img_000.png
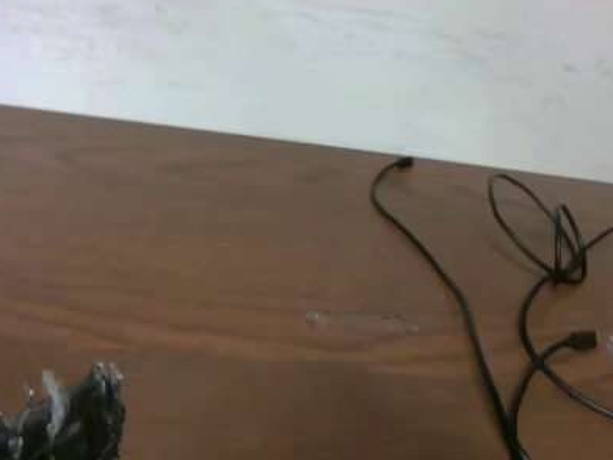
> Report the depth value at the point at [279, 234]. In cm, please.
44 cm
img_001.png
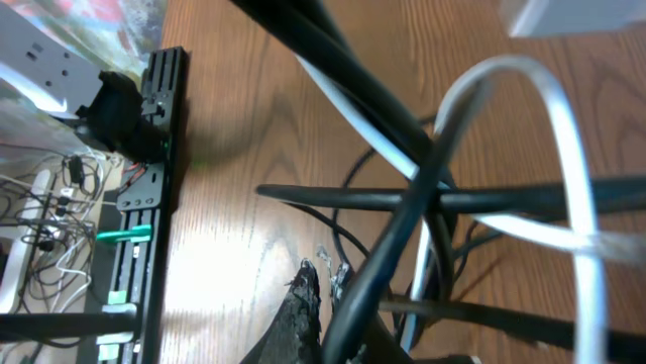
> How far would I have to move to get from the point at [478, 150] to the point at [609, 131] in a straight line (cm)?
16 cm
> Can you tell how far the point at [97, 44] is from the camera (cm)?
104 cm
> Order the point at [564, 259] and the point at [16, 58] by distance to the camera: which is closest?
the point at [16, 58]
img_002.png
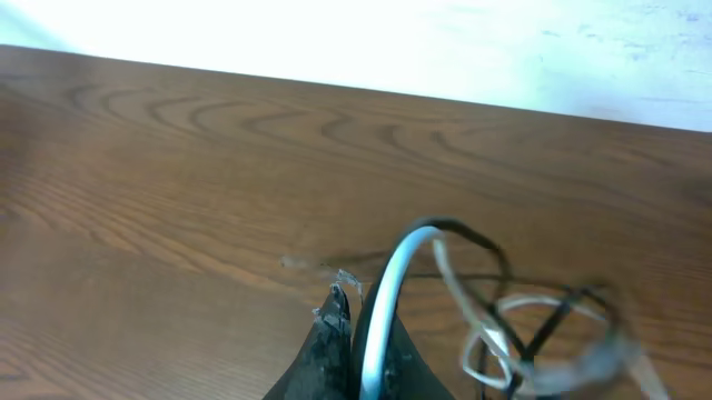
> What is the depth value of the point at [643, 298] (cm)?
40 cm
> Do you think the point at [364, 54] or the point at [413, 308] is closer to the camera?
the point at [413, 308]
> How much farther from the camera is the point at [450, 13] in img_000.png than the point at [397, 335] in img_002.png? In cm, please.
46 cm
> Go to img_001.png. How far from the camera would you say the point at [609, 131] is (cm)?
42 cm
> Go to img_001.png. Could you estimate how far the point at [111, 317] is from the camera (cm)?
40 cm
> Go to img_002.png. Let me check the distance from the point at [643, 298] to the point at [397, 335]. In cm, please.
46 cm
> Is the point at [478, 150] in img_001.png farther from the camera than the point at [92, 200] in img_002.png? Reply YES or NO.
NO
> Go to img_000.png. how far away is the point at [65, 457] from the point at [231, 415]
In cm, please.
21 cm
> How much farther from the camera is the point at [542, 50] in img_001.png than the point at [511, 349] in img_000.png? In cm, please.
14 cm
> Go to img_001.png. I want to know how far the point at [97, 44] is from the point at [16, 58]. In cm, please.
92 cm
